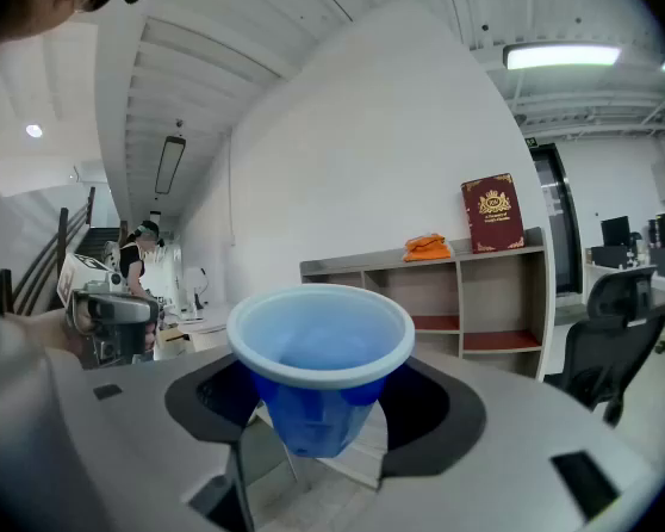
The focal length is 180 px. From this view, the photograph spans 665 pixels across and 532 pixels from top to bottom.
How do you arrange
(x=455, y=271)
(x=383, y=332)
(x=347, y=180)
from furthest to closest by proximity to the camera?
(x=347, y=180) → (x=455, y=271) → (x=383, y=332)

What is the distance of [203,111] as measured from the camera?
3.819 ft

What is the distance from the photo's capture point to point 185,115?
1.102m

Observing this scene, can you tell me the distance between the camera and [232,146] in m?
1.509

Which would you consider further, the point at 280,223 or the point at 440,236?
the point at 280,223

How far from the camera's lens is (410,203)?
0.636 m

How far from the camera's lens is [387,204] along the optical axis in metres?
0.690

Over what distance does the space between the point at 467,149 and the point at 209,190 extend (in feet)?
8.540

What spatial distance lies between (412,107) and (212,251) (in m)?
2.261

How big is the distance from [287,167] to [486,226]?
3.505ft

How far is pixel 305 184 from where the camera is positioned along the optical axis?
0.942 metres

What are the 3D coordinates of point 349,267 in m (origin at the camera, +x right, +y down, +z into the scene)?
(0.073, 0.008, 0.750)

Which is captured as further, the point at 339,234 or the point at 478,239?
the point at 339,234

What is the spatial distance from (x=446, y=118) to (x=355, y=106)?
44.8 cm

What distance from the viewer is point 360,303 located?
95 mm

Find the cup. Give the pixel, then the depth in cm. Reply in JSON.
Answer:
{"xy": [319, 364], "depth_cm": 10.0}

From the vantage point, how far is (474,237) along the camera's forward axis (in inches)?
18.44

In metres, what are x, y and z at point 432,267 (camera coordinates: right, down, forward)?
(0.367, 0.008, 0.619)
